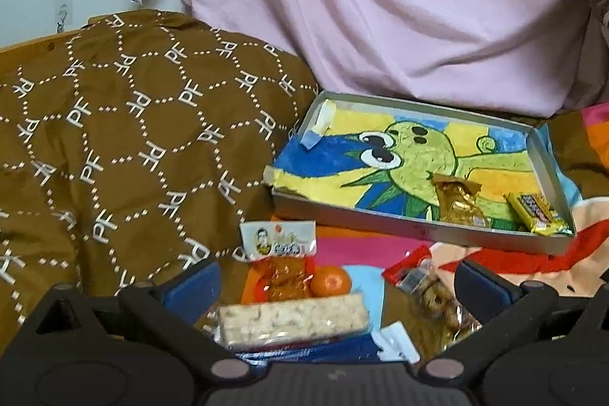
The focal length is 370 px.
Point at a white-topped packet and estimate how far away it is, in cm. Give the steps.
Position in the image: (278, 241)
Edges: (277, 221), (280, 256)
Apparent size = √((280 - 277)² + (256 - 221)²) = 35 px
Physical size ≈ 3.5 cm
Depth = focal length · physical size / apparent size = 370 · 3.5 / 35 = 37.0 cm
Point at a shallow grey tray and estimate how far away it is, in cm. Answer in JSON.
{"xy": [548, 158], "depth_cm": 46.4}
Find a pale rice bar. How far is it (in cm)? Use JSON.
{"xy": [293, 318], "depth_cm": 27.8}
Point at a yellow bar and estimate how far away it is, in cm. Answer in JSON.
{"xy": [535, 214], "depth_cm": 37.7}
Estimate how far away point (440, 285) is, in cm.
33.1
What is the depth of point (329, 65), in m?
0.592
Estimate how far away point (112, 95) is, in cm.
36.9
